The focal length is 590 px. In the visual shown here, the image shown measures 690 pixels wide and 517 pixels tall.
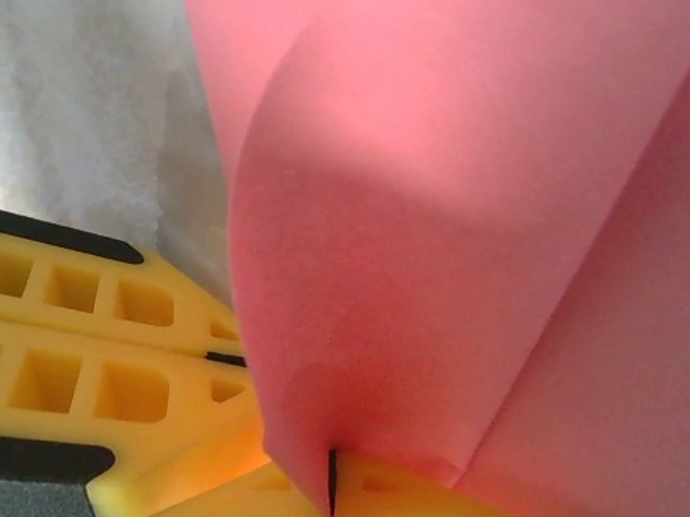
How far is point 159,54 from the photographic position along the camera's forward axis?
0.101 m

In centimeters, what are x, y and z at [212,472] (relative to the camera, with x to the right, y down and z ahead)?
(-1.9, 3.1, 8.4)

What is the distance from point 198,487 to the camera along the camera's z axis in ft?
0.268

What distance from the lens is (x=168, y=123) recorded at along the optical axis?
10.6 cm

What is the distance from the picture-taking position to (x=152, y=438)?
0.257 feet

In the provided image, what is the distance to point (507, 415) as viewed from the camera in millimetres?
76

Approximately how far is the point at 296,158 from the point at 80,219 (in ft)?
0.303

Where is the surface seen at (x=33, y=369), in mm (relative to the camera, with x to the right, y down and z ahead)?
(-44, 16, 82)

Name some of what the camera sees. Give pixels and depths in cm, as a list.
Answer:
- paper [477, 164]: 6.5 cm

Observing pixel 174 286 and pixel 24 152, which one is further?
pixel 24 152

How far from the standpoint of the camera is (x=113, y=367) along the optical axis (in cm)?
8.6

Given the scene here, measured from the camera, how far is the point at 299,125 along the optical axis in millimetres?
73

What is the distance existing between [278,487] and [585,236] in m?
0.049

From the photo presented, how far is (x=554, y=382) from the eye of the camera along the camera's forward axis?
0.231 ft

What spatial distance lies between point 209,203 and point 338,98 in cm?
4.4

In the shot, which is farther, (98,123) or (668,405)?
(98,123)

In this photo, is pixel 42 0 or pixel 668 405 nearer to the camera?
pixel 668 405
